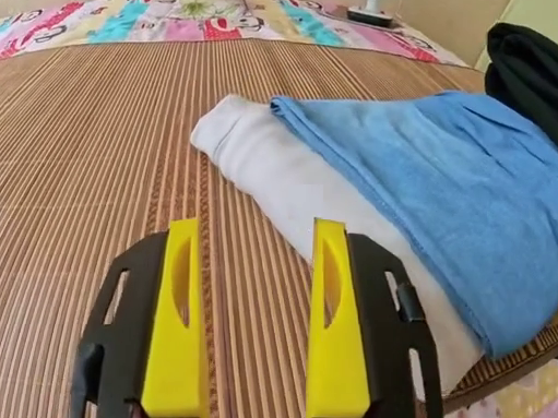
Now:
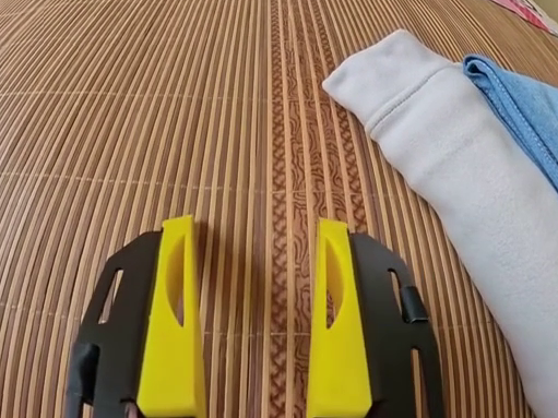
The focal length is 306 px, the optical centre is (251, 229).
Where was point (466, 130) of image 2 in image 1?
[252, 145]
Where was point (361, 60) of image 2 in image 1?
[206, 119]
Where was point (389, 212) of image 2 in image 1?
[221, 207]
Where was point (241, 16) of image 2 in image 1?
[148, 105]
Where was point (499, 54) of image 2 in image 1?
[365, 92]
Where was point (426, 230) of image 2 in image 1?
[248, 215]
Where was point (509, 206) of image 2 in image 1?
[278, 179]
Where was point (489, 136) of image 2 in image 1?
[268, 144]
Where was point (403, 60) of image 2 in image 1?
[226, 114]
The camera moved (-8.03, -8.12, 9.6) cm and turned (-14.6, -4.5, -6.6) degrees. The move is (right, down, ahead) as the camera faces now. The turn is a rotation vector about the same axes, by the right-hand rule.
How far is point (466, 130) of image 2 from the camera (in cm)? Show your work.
Match in image 1: (252, 145)
Lens distortion: too large to triangulate
Estimated depth: about 13.3 cm
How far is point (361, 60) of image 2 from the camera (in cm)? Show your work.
Match in image 1: (206, 119)
Lens distortion: too large to triangulate
Estimated depth: about 17.6 cm
